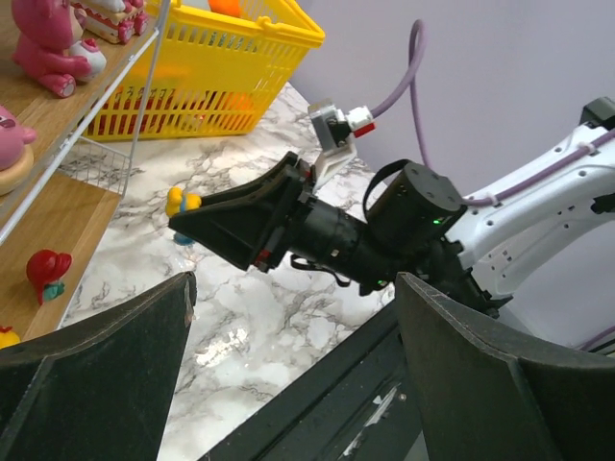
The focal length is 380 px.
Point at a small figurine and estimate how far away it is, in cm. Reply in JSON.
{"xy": [48, 266], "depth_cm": 35.0}
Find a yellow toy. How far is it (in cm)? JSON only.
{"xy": [180, 201], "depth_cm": 33.2}
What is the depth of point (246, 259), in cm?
33.8
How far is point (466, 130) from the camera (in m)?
0.830
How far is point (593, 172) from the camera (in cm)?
33.9
